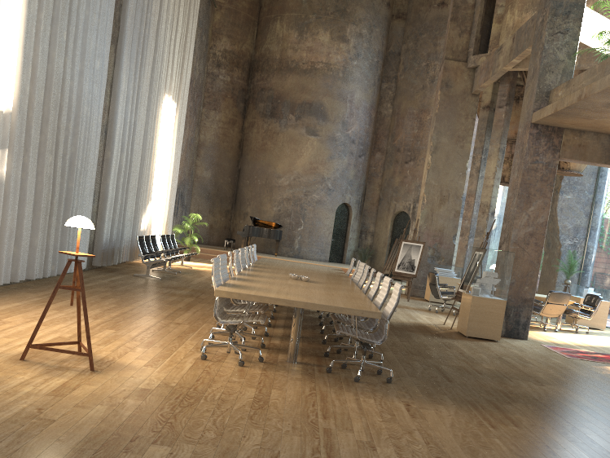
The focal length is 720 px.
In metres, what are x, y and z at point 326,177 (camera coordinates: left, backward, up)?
(-0.80, -26.52, 1.87)

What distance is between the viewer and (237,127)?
1092 inches

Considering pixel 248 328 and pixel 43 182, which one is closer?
pixel 248 328

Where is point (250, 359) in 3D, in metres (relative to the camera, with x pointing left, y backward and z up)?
(0.58, -7.46, -1.38)

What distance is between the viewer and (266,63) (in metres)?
27.1

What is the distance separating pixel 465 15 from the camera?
20.0m

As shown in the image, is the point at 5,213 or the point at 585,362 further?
the point at 585,362

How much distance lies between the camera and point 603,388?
8765 millimetres

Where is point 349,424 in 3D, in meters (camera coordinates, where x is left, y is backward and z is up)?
(-0.35, -5.40, -1.51)

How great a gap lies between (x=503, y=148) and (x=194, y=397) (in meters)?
15.2

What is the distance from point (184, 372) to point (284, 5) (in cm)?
2240

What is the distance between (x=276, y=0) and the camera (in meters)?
27.1

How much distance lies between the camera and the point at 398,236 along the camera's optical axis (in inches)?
1074

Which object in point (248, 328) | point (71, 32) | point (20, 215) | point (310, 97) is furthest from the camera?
point (310, 97)

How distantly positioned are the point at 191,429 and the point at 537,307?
12.1 meters

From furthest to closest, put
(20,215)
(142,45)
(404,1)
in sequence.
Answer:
(404,1) → (142,45) → (20,215)

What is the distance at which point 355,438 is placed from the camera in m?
5.06

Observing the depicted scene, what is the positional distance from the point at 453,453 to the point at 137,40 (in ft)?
42.1

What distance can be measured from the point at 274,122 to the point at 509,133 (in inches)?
349

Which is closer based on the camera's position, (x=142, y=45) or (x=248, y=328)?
(x=248, y=328)

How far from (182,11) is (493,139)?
9055mm

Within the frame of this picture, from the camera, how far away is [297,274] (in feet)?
35.0

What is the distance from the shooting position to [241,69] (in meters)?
27.6
